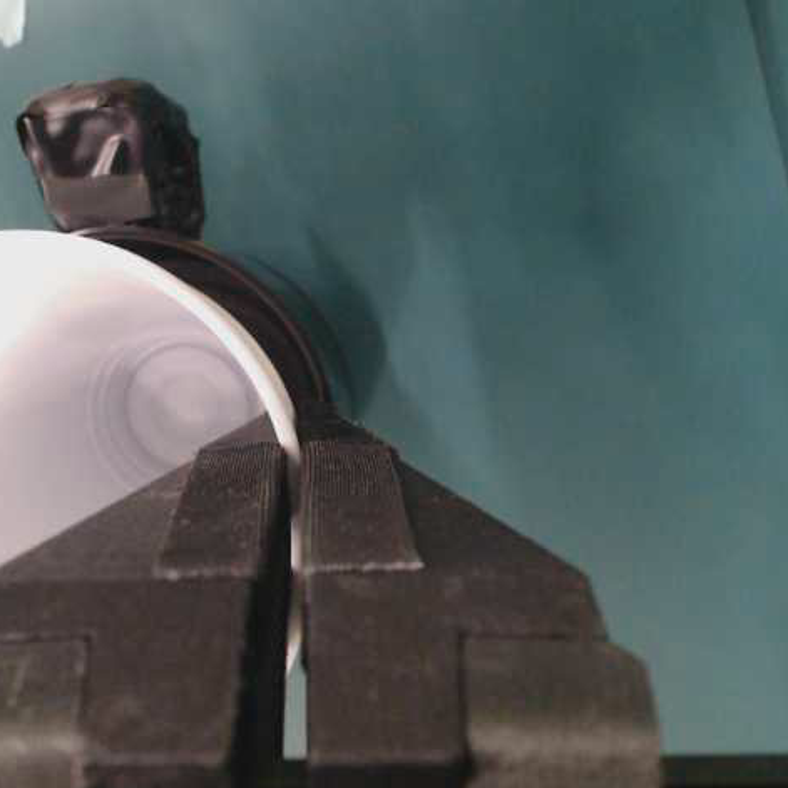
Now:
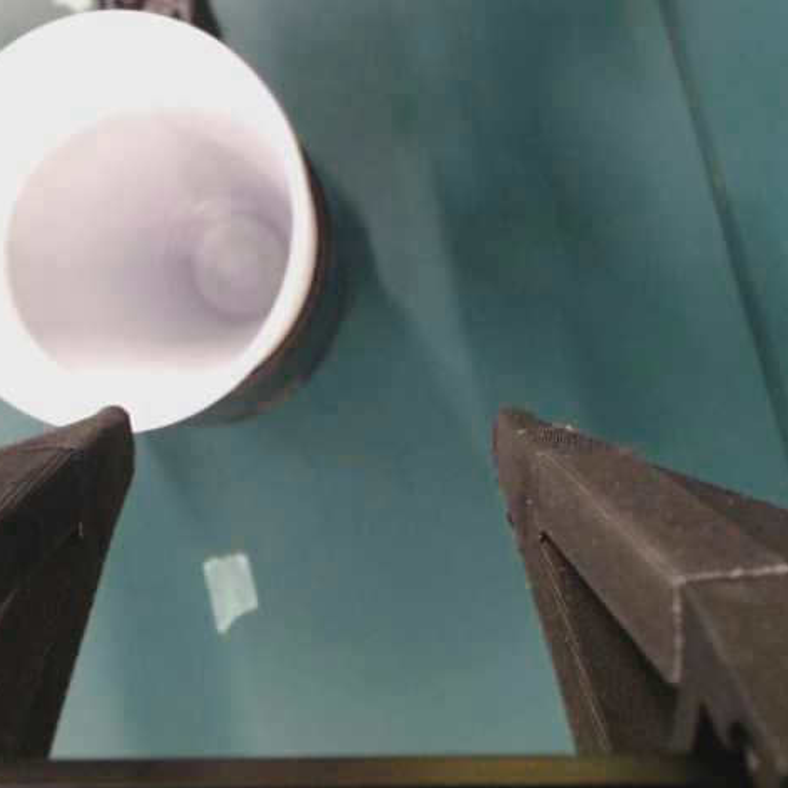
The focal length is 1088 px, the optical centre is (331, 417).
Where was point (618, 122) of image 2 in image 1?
[691, 181]
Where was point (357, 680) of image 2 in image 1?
out of view
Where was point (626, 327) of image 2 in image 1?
[695, 437]
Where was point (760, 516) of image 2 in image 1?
on the gripper
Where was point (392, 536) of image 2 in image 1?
hidden
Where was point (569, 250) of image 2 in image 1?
[627, 344]
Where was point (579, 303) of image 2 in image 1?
[639, 410]
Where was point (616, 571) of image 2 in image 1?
on the gripper
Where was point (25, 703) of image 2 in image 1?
on the gripper
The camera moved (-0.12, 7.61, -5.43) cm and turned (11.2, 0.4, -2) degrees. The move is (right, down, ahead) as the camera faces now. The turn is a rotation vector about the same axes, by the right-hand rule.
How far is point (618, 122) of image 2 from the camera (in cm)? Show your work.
Same point in image 1: (691, 181)
Lens distortion: small
Without the rotation = (691, 181) rotated by (-11.2, -0.4, 2) degrees = (679, 410)
Parallax in y = 410 - 122 = 288 px
Pixels from centre = 410 - 417 = -7 px
Depth = (focal length × move down - pixels from centre × move ahead) / parallax = (1088 × 7.61 - (-7) × (-5.43)) / 288 = (8279.68 - 38.01) / 288 = 8241.67 / 288 = 28.6 cm
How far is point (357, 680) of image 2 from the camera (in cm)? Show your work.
Same point in image 1: out of view, so can't triangulate
Depth ≈ 28.1 cm
